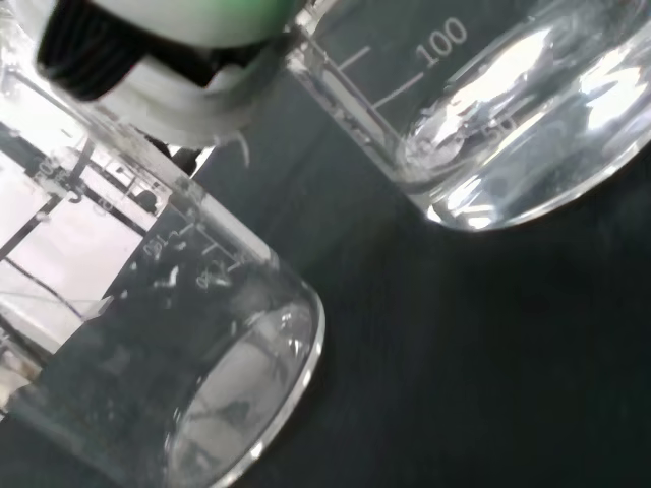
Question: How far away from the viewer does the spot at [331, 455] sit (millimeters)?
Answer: 116 millimeters

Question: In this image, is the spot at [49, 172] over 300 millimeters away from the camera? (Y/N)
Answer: N

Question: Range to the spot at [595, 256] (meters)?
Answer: 0.099 meters

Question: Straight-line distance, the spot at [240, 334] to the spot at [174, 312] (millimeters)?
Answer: 17 millimeters

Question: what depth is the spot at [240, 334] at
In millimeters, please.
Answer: 147 millimeters

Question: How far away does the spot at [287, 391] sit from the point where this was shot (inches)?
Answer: 5.4 inches

